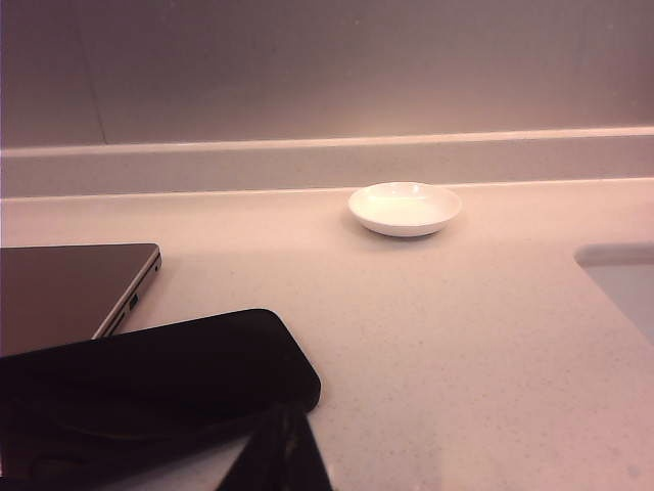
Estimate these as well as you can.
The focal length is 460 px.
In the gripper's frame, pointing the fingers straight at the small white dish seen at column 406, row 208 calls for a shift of 7.3 centimeters right and 12.3 centimeters down.
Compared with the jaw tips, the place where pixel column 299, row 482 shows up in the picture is lower.
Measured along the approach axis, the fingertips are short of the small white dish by 33.9 centimeters.
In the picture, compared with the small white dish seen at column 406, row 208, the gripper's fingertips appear lower.
